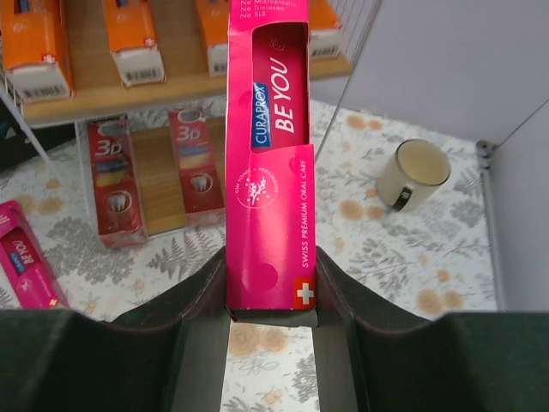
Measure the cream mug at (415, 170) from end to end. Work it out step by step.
Physical size ≈ 12.1 cm
Endpoints: (384, 202), (438, 147)
Size in the image = √((438 − 384)² + (202 − 147)²) = 77 px
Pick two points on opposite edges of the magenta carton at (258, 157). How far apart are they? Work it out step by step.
Physical size ≈ 3.5 cm
Endpoints: (225, 158), (313, 157)
Size in the image = √((313 − 225)² + (158 − 157)²) = 88 px
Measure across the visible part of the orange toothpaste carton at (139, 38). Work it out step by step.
Physical size ≈ 3.5 cm
Endpoints: (110, 46), (155, 35)
Size in the image = √((155 − 110)² + (46 − 35)²) = 46 px
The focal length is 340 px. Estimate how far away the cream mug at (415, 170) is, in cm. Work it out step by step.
Depth = focal length × physical size / size in the image = 340 × 12.1 / 77 = 53.4 cm
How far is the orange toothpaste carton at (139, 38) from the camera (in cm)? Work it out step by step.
Depth = focal length × physical size / size in the image = 340 × 3.5 / 46 = 25.9 cm
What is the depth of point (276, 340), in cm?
44.1
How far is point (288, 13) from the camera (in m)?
0.152
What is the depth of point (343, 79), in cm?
63.9
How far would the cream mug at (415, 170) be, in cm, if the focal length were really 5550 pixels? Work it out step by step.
Depth = focal length × physical size / size in the image = 5550 × 12.1 / 77 = 872.1 cm
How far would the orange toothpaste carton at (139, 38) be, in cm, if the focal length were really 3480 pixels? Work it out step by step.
Depth = focal length × physical size / size in the image = 3480 × 3.5 / 46 = 264.8 cm
